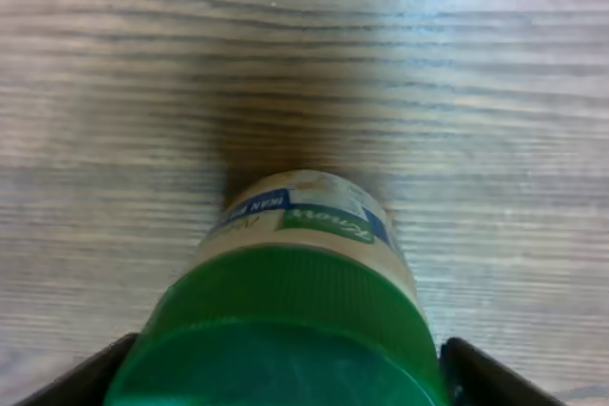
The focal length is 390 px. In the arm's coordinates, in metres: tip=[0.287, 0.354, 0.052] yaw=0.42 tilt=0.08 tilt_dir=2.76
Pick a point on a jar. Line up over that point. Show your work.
Jar: at (296, 233)
Going straight down, the gripper lands at: (307, 249)
Gap right in the image ≈ 0.000 m
Gap up in the image ≈ 0.032 m
Image right, in the arm's axes = (cos(yaw), sin(yaw)) = (cos(0.42), sin(0.42)) = (0.913, 0.408)
Image up, in the arm's axes = (-sin(yaw), cos(yaw)) = (-0.408, 0.913)
Move = gap right * image right + gap up * image up = 0.000 * (0.913, 0.408) + 0.032 * (-0.408, 0.913) = (-0.013, 0.029) m
Target = tip + move = (0.287, 0.354) + (-0.013, 0.029) = (0.274, 0.383) m
Length of the move = sqrt((-0.013)^2 + 0.029^2) = 0.032 m
Lined up to begin with (within 0.02 m)? 0.032 >= 0.02, so no
